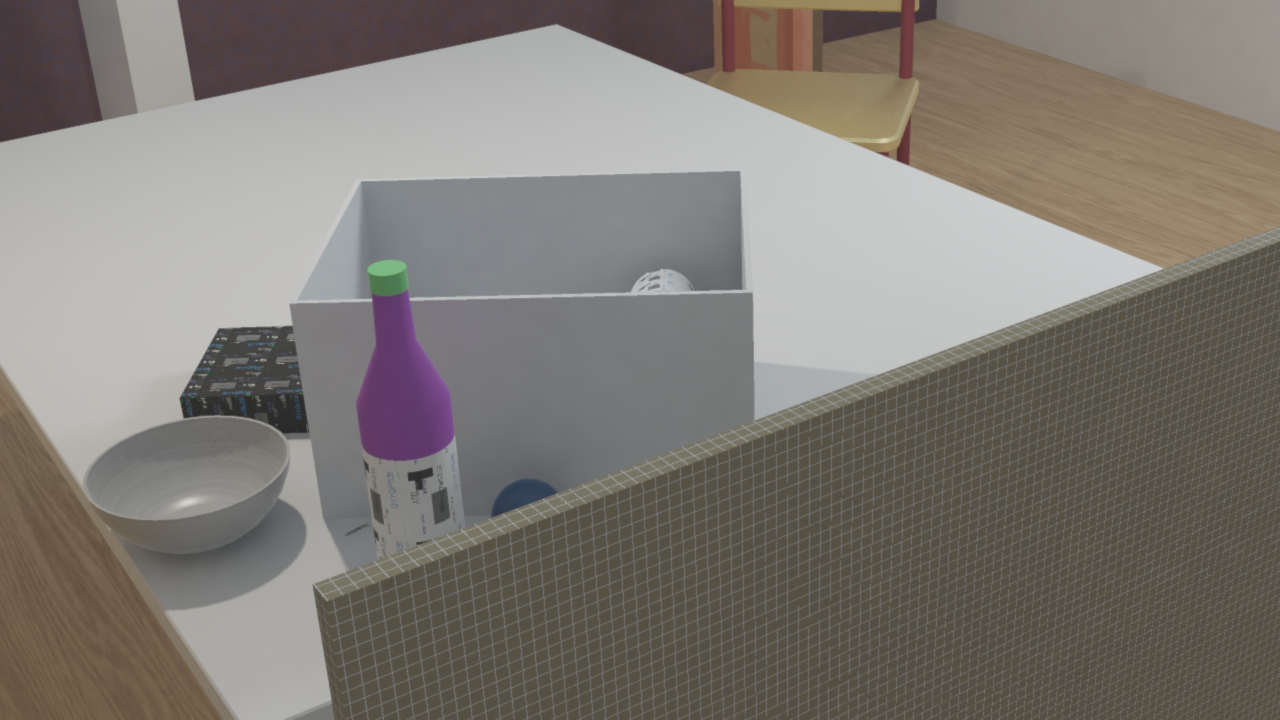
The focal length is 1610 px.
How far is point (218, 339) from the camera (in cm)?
173.5
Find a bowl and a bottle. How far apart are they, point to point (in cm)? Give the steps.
Bowl: pixel (189, 482), depth ≈ 152.8 cm
Bottle: pixel (405, 426), depth ≈ 126.7 cm
Difference across the image ≈ 25.1 cm
Depth difference = 152.8 - 126.7 = 26.1 cm
Total distance = sqrt(difference across the image^2 + depth difference^2) = sqrt(25.1^2 + 26.1^2) = 36.2 cm
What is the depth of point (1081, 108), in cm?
455.9
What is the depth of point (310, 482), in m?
1.549
